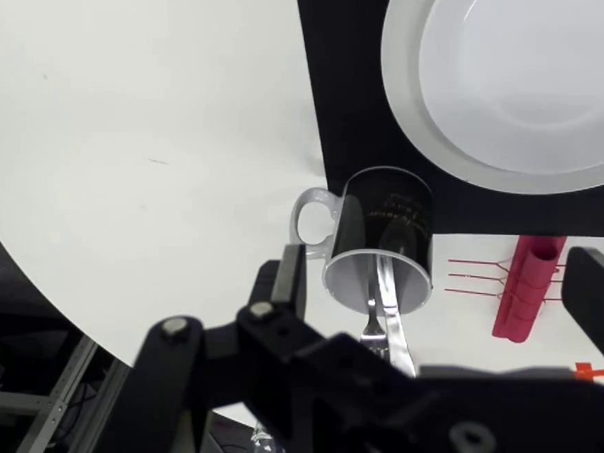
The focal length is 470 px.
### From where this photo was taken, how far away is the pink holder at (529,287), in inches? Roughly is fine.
19 in

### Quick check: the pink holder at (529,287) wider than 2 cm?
yes

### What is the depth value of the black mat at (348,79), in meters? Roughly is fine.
0.37 m

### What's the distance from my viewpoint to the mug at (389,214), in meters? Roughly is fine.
0.38 m

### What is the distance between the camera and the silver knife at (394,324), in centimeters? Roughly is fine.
40 cm

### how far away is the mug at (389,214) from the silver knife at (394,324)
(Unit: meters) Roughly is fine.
0.10 m

